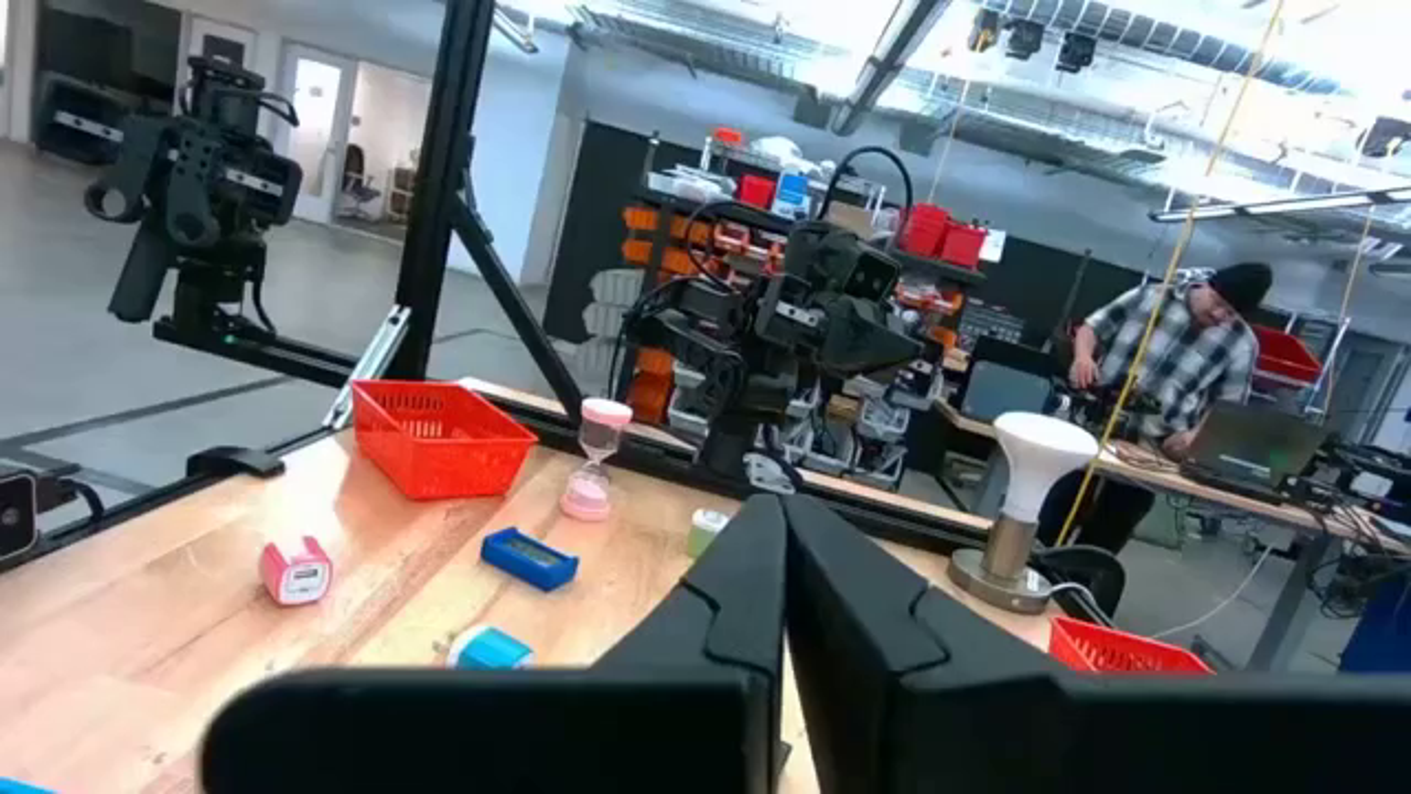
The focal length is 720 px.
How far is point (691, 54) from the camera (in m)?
4.27
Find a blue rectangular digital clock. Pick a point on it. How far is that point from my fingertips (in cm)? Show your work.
Where the fingertips would meet: pixel (778, 522), depth ≈ 10.9 cm
Blue rectangular digital clock: pixel (512, 550), depth ≈ 50.1 cm
Forward = object depth − fingertip depth = 50.1 − 10.9 = 39.2 cm
Right of the fingertips ≈ -14.9 cm
Down from the fingertips ≈ 8.7 cm
Distance = √(forward² + right² + down²) = √(39.2² + (-14.9)² + 8.7²) = 42.8 cm
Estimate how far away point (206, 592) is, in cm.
39.2
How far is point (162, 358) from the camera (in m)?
2.95
